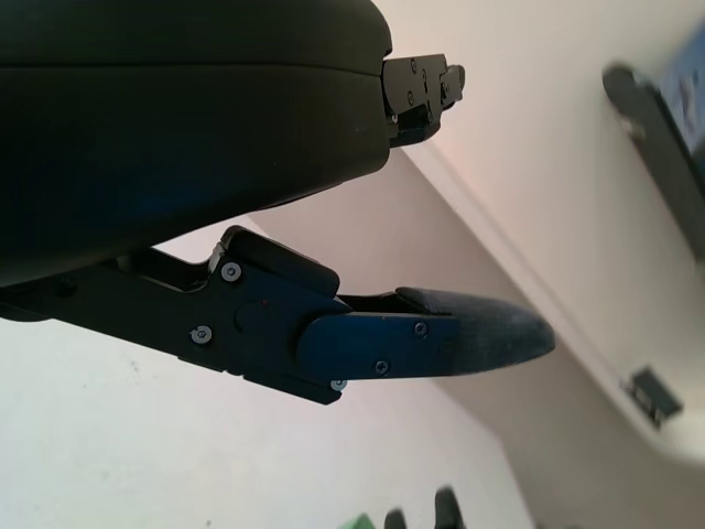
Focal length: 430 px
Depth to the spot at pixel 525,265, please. approximately 67.6 centimeters
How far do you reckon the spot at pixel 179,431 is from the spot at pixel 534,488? approximately 80.8 centimeters
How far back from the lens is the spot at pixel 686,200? approximately 60.7 centimeters
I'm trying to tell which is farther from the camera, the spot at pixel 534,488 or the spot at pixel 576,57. the spot at pixel 534,488
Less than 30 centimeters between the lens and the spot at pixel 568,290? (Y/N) N
